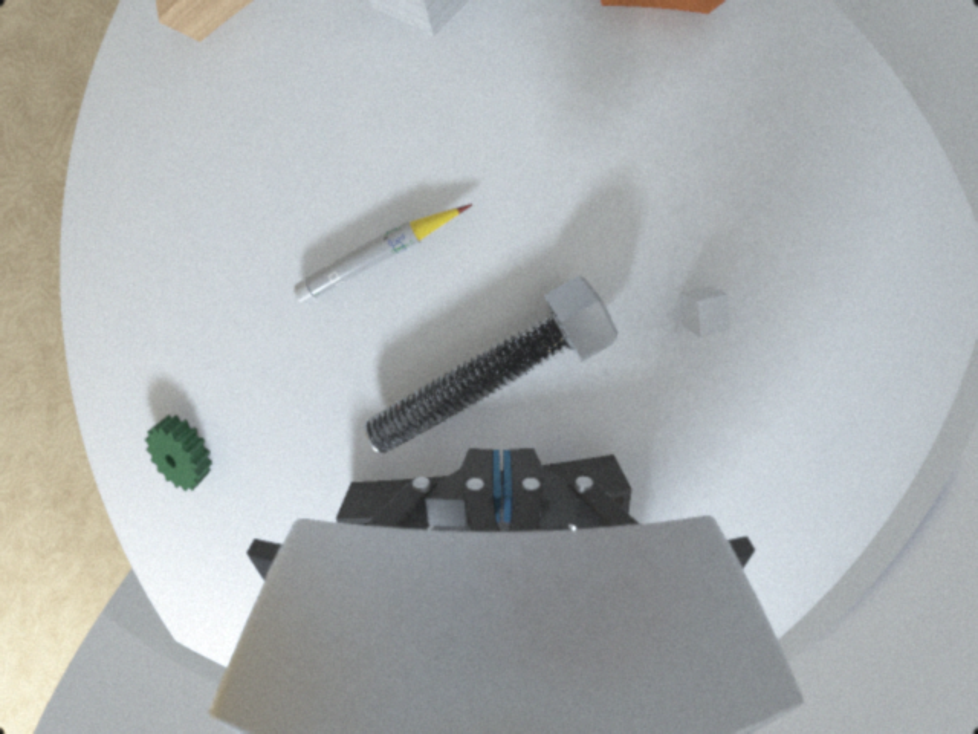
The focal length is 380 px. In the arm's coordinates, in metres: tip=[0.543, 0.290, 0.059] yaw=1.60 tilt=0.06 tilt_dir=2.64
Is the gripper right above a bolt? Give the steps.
Bolt: at (498, 366)
Going straight down, the gripper lands at: (494, 378)
Offset right in the image ≈ 0.000 m
Offset up in the image ≈ 0.016 m
Image right, in the arm's axes = (cos(yaw), sin(yaw)) = (cos(1.60), sin(1.60)) = (-0.029, 1.000)
Image up, in the arm's axes = (-sin(yaw), cos(yaw)) = (-1.000, -0.029)
Move = offset right × image right + offset up × image up = 0.000 × (-0.029, 1.000) + 0.016 × (-1.000, -0.029) = (-0.016, 0.000) m
New position = tip + move = (0.543, 0.290) + (-0.016, 0.000) = (0.527, 0.290) m
Length of the move = √((-0.016)² + 0.000²) = 0.016 m
Lined up (within 0.02 m)? 0.016 < 0.02, so yes
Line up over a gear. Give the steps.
Gear: at (182, 448)
Going straight down, the gripper lands at: (494, 378)
Offset right in the image ≈ -0.199 m
Offset up in the image ≈ -0.041 m
Image right, in the arm's axes = (cos(yaw), sin(yaw)) = (cos(1.60), sin(1.60)) = (-0.029, 1.000)
Image up, in the arm's axes = (-sin(yaw), cos(yaw)) = (-1.000, -0.029)
Move = offset right × image right + offset up × image up = -0.199 × (-0.029, 1.000) + (-0.041) × (-1.000, -0.029) = (0.047, -0.198) m
New position = tip + move = (0.543, 0.290) + (0.047, -0.198) = (0.590, 0.092) m
Length of the move = √(0.047² + (-0.198)²) = 0.204 m
Lined up before the move (within 0.02 m)? 0.204 ≥ 0.02, so no
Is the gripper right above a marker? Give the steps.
Marker: at (372, 254)
Going straight down, the gripper lands at: (494, 378)
Offset right in the image ≈ -0.054 m
Offset up in the image ≈ 0.064 m
Image right, in the arm's axes = (cos(yaw), sin(yaw)) = (cos(1.60), sin(1.60)) = (-0.029, 1.000)
Image up, in the arm's axes = (-sin(yaw), cos(yaw)) = (-1.000, -0.029)
Move = offset right × image right + offset up × image up = -0.054 × (-0.029, 1.000) + 0.064 × (-1.000, -0.029) = (-0.062, -0.056) m
New position = tip + move = (0.543, 0.290) + (-0.062, -0.056) = (0.481, 0.234) m
Length of the move = √((-0.062)² + (-0.056)²) = 0.084 m
Lined up (within 0.02 m)? 0.084 ≥ 0.02, so no
